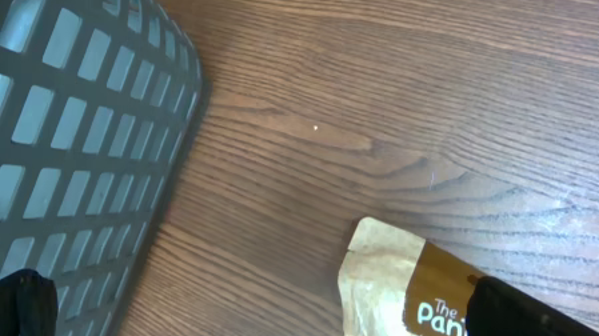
Q: The spot at 442,24 is how far from the camera?
A: 32.5 cm
Q: Find the distance between the spot at 158,287 and the camera.
A: 36.1 cm
Q: What depth would a depth sensor at the camera report for the spot at 475,92?
A: 31.5 cm
